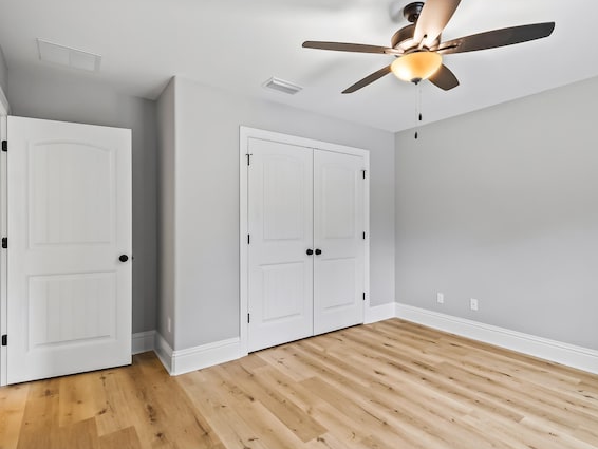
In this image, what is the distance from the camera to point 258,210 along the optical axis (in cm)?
334

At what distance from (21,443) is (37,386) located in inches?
31.1

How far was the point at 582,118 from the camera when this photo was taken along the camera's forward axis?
3.04 metres

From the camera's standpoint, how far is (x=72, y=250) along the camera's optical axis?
274 cm

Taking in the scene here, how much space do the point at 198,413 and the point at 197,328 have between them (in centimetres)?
81

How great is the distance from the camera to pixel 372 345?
11.6 feet

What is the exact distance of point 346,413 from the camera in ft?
7.46

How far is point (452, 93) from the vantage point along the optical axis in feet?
10.7

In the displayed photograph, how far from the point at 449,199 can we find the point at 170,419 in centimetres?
356

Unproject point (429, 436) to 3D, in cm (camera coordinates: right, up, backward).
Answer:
(77, -126, -204)

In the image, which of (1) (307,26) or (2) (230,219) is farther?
(2) (230,219)

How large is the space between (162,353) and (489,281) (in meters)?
3.39

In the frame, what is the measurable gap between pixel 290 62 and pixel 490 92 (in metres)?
2.00

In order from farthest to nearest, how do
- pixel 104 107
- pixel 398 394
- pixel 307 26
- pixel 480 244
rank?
pixel 480 244, pixel 104 107, pixel 398 394, pixel 307 26

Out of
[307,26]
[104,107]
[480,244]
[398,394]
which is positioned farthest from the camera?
[480,244]

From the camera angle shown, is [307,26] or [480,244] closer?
[307,26]

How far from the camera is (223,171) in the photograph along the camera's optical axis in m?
3.10

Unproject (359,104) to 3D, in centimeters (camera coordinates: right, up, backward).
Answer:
(63, 126, -354)

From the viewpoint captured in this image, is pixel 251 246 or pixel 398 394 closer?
pixel 398 394

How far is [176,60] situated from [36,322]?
7.70 feet

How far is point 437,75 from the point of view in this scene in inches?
87.5

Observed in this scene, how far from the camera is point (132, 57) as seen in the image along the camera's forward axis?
8.23 ft

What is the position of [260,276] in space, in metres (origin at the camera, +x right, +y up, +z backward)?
(-0.39, -0.52, -3.36)
